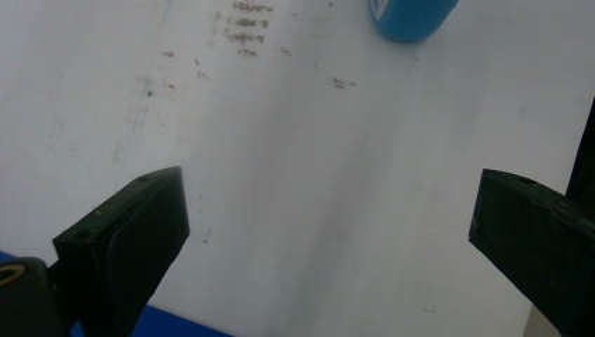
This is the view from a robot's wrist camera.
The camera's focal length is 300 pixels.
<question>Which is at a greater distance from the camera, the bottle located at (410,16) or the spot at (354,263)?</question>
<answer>The spot at (354,263) lies farther out.</answer>
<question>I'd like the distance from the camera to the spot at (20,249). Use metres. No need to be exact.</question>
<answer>Its depth is about 0.23 metres.</answer>
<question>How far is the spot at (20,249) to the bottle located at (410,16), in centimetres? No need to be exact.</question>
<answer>I get 31 centimetres.</answer>
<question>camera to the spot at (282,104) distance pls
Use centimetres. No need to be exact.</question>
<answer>Maybe 21 centimetres.</answer>
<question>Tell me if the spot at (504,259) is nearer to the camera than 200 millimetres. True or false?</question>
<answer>True.</answer>
